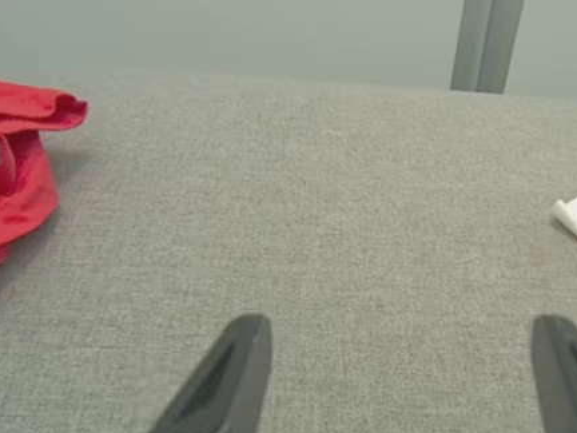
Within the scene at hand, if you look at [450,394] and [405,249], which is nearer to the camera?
[450,394]

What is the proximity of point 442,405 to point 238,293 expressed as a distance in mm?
90

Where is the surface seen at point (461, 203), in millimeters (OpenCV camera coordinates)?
(84, -7, 309)

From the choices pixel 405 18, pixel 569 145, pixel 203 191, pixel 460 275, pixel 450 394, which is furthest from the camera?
pixel 405 18

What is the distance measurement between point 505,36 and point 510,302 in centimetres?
59.9

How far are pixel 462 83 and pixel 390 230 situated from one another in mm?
558

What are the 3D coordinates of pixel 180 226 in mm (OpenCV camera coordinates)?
(-44, 4, 290)

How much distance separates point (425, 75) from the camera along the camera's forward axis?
786mm

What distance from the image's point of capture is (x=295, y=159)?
0.34 metres

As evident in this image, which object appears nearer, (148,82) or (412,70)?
(148,82)

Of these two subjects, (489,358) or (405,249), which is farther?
(405,249)

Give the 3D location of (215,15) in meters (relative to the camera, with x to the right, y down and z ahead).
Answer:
(-0.074, -0.220, 0.764)

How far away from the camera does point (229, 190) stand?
31.6 cm

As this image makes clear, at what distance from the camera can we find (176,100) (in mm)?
415

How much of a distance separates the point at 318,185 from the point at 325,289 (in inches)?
3.15

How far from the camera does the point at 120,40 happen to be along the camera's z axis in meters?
0.78

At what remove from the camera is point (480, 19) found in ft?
2.48

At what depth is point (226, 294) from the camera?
0.25m

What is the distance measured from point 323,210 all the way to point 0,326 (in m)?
0.14

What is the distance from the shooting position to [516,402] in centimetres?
20.6

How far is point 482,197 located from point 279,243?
10.7cm

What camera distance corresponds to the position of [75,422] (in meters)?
0.20

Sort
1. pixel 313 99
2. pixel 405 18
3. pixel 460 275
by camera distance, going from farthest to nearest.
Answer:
pixel 405 18, pixel 313 99, pixel 460 275
